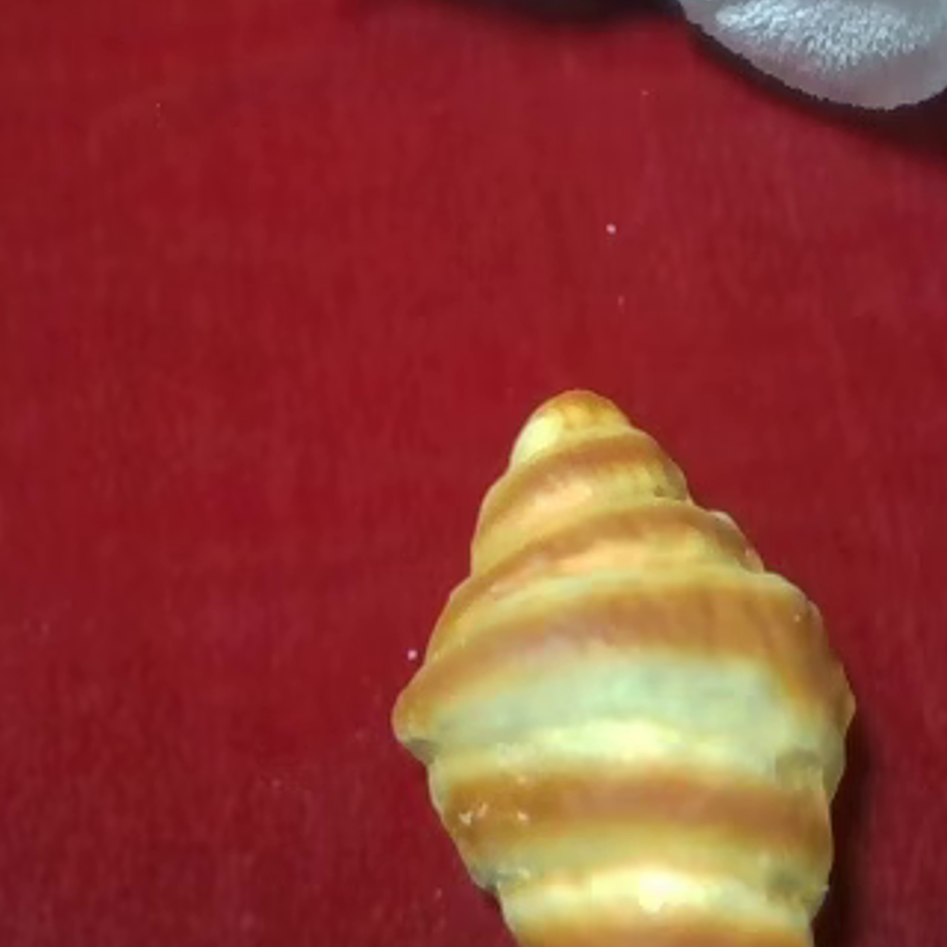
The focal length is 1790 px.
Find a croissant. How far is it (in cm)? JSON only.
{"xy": [622, 711], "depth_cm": 32.6}
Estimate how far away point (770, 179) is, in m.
0.446
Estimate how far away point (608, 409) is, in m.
0.393
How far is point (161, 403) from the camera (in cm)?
41.1
